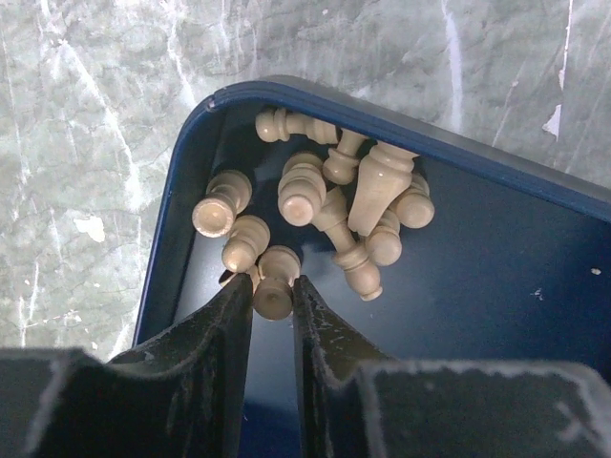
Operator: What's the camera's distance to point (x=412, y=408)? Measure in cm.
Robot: It's about 3 cm away.
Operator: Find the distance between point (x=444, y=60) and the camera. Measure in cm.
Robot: Somewhere near 14 cm.
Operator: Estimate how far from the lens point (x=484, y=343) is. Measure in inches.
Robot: It's about 7 in away.
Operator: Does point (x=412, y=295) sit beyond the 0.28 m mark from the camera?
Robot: No.
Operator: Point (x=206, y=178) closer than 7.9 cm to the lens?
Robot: No.
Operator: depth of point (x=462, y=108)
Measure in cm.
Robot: Looks like 14 cm.
